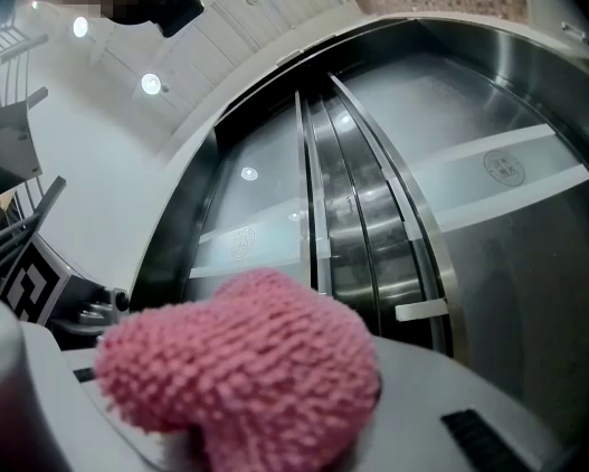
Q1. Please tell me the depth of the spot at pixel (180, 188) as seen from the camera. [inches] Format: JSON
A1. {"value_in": 35.2}

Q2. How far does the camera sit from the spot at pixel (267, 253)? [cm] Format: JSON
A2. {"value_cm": 55.2}

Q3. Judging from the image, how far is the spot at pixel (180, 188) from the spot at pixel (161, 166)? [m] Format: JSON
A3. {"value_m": 3.920}

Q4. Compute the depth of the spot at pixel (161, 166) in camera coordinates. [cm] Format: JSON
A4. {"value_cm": 335.4}

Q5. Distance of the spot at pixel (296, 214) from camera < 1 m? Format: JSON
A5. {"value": true}

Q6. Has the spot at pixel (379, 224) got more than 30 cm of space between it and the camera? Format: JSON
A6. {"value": true}

